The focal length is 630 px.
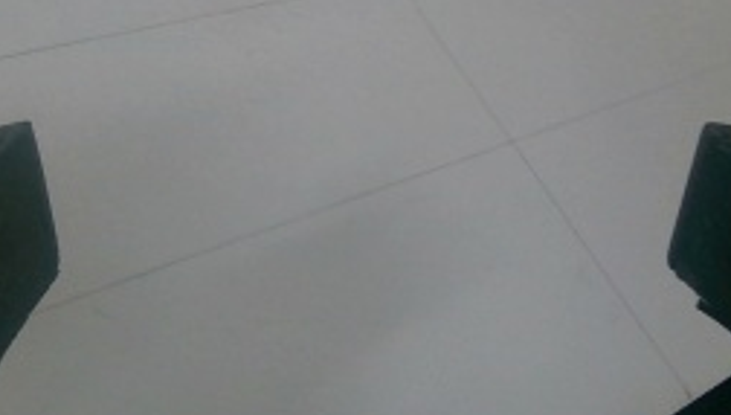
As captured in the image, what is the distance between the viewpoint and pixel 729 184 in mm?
80

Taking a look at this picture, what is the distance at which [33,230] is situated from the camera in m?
0.079

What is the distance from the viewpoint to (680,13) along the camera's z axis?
0.320m

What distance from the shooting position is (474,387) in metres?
0.195

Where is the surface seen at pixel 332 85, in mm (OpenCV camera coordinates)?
(-13, -46, 240)

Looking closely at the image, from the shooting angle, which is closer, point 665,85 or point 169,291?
point 169,291

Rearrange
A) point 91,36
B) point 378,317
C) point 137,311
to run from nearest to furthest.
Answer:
point 137,311 < point 378,317 < point 91,36

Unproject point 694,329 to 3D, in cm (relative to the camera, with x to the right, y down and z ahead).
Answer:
(11.5, 4.3, 22.9)

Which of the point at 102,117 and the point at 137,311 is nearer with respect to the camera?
the point at 137,311

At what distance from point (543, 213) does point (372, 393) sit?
3.80 inches

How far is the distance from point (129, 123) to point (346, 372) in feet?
0.359

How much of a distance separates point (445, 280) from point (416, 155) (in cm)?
4.9

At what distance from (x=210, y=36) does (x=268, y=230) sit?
3.34 inches

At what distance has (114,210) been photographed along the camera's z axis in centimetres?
19.1

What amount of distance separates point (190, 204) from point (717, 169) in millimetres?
155

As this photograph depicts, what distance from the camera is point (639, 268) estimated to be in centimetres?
23.6

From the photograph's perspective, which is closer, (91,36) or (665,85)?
(91,36)

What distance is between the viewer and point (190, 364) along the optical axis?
175mm

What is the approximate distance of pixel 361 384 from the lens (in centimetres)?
18.6

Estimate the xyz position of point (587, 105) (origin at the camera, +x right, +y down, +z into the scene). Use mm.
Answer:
(93, -43, 271)

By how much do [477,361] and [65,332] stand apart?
0.403 feet

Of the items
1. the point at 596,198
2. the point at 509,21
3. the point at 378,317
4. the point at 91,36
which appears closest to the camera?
the point at 378,317

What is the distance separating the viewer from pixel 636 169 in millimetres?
260
